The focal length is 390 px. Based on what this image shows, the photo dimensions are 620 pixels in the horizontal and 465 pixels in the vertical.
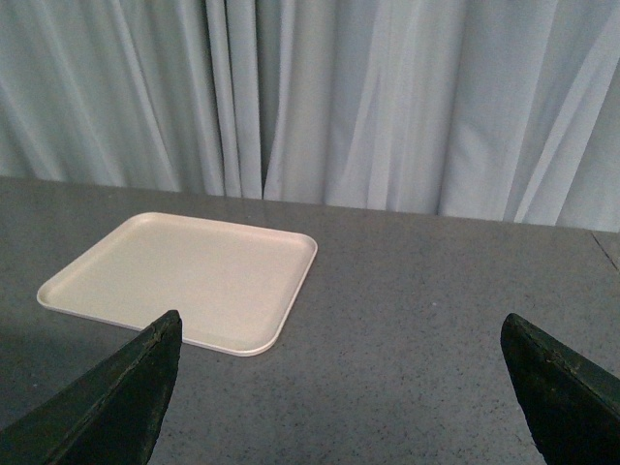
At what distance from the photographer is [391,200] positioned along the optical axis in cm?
64.5

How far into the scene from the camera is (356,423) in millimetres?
328

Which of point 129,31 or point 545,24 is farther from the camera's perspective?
point 129,31

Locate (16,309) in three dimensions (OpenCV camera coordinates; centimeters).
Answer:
(-34.4, 8.5, 44.8)

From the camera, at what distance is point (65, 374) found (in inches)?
14.62

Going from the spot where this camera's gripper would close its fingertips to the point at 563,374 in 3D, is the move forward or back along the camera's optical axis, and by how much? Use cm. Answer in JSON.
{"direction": "back", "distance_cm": 2.3}

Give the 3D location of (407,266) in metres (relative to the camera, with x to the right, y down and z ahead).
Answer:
(0.130, 0.040, 0.518)

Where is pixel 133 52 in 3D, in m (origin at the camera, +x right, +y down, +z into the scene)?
(-0.268, -0.280, 0.579)

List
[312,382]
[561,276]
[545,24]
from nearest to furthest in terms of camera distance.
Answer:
[312,382] < [545,24] < [561,276]

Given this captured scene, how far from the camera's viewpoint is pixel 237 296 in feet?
1.536

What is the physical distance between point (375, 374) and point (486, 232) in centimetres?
33.7

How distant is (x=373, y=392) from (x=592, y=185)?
0.452m

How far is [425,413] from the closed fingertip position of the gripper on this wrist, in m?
0.286

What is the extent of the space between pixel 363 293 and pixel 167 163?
0.438m

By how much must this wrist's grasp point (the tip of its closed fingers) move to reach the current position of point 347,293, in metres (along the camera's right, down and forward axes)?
(0.037, 0.046, 0.373)

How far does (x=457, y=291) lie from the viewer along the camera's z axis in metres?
0.474

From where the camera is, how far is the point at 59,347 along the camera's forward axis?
40.1 centimetres

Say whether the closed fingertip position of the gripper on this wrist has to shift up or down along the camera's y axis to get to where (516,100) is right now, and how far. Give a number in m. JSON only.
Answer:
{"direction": "up", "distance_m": 0.197}

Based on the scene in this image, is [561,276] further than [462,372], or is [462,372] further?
[561,276]

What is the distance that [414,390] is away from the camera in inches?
13.97

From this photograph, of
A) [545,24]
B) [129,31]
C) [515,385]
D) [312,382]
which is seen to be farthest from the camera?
[129,31]

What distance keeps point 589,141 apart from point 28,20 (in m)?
0.857

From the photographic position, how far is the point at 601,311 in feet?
1.450

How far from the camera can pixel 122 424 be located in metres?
0.073

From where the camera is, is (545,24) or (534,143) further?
(534,143)

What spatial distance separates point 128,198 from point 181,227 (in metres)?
0.170

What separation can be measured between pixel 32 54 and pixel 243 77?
0.393 m
